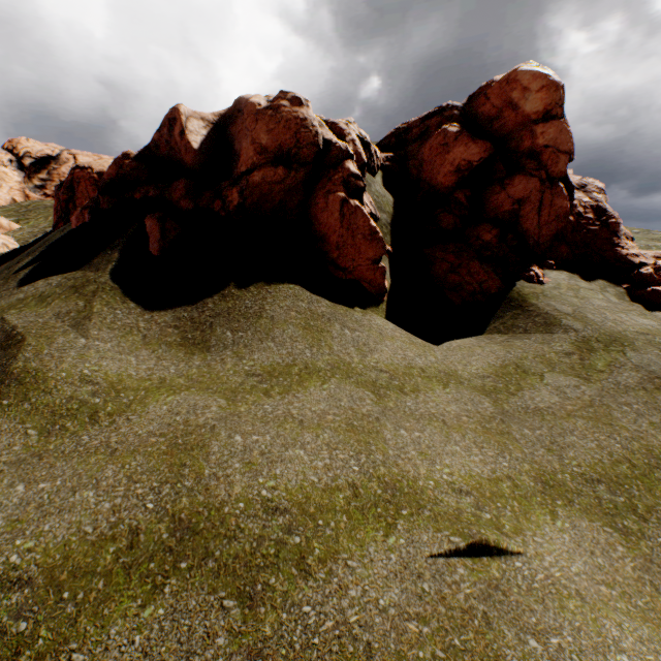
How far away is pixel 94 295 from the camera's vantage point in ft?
26.4

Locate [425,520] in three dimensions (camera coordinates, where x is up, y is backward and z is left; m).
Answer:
(-2.75, -4.80, -1.37)

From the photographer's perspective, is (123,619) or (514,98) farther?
(514,98)

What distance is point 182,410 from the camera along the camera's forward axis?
5.91 metres

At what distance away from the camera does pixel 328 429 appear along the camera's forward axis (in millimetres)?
5969

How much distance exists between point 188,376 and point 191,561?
376 cm

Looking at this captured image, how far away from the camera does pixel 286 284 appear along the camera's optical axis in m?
9.37

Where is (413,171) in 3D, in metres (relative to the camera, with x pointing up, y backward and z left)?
(7.58, -15.80, -3.97)

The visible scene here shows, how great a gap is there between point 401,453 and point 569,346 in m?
7.39

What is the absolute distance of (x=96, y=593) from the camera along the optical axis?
3.80 metres

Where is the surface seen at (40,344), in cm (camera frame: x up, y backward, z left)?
(-28, -673, 590)

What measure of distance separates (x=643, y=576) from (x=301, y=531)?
5.27 m

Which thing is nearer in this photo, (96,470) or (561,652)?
(561,652)

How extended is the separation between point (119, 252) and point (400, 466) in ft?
30.4

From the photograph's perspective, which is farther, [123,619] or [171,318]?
[171,318]

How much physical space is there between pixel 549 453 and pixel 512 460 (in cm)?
105

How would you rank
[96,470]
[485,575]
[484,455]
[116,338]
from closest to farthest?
1. [485,575]
2. [96,470]
3. [484,455]
4. [116,338]

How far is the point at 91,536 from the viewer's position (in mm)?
4223

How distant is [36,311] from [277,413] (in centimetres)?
645

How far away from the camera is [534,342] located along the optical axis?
10391mm

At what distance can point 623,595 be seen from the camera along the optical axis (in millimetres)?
4676

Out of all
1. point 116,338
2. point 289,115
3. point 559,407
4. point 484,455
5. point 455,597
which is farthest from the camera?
point 289,115

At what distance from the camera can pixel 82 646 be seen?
3467 mm
